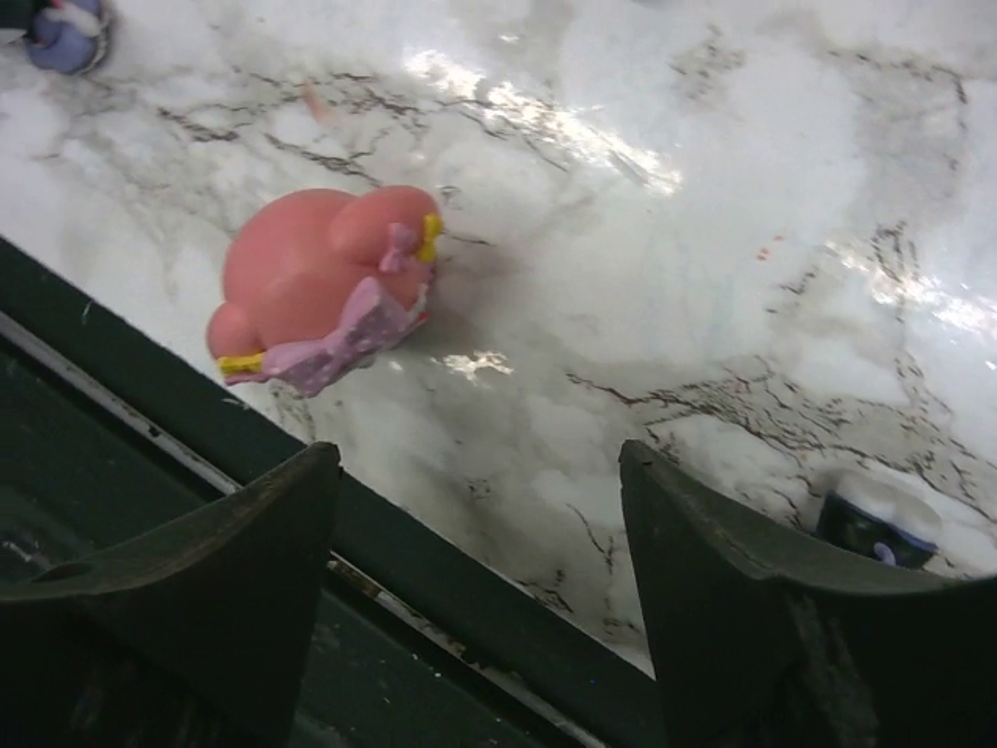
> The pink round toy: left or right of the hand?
Left, I think.
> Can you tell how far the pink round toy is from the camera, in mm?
It's 119 millimetres away.
